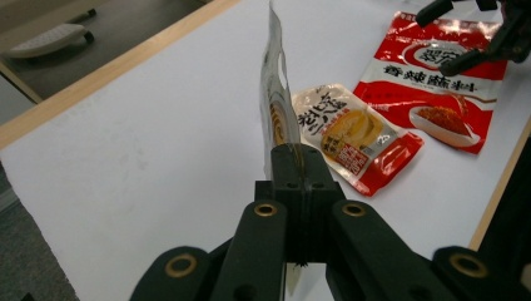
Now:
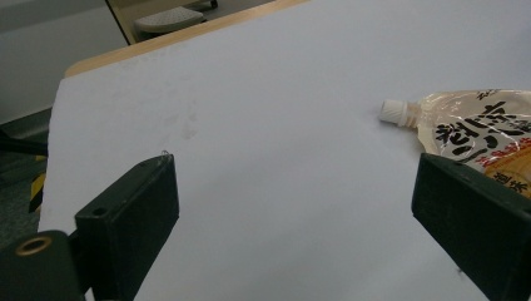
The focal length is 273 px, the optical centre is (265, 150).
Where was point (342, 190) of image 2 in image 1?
[254, 170]
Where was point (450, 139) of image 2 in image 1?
[305, 122]
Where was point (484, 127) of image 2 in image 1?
[321, 110]
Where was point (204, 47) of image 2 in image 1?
[123, 90]
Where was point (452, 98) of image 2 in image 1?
[303, 95]
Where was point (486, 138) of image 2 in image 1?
[323, 117]
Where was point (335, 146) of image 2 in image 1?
[244, 144]
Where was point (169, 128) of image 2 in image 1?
[126, 165]
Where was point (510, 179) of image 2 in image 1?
[332, 139]
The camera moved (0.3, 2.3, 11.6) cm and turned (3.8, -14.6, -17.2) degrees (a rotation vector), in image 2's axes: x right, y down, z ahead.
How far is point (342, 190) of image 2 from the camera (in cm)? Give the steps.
Same point in image 1: (254, 170)
Lens distortion: small
Corrected for the turn = (254, 170) rotated by (-3.8, 14.6, 17.2) degrees = (315, 195)
Shift in x = 315 - 342 = -27 px
Pixels from centre = 315 - 265 = 50 px
Depth = (focal length × move right - pixels from centre × move ahead) / shift = (273 × 0.3 - 50 × 11.6) / (-27) = (81.9 - 580) / (-27) = -498.1 / (-27) = 18.4 cm
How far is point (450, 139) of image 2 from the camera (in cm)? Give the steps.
Same point in image 1: (305, 122)
Lens distortion: small
Corrected for the turn = (305, 122) rotated by (-3.8, 14.6, 17.2) degrees = (384, 164)
Shift in x = 384 - 450 = -66 px
Pixels from centre = 384 - 265 = 119 px
Depth = (focal length × move right - pixels from centre × move ahead) / shift = (273 × 0.3 - 119 × 11.6) / (-66) = (81.9 - 1380.4) / (-66) = -1298.5 / (-66) = 19.7 cm
